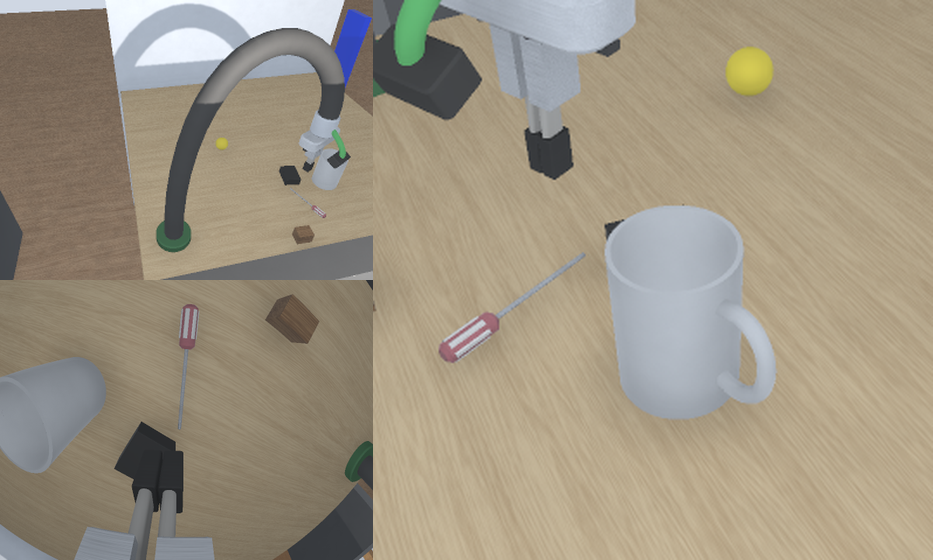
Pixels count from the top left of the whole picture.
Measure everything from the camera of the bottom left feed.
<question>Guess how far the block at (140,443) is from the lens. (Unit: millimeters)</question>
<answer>179 mm.</answer>
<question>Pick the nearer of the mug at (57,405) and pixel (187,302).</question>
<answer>The mug at (57,405).</answer>
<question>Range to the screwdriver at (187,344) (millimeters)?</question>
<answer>151 mm.</answer>
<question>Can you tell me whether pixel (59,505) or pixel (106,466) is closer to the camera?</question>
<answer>Pixel (106,466).</answer>
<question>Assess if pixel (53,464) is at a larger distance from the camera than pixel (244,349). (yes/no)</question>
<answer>Yes.</answer>
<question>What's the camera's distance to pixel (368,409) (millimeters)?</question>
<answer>204 mm.</answer>
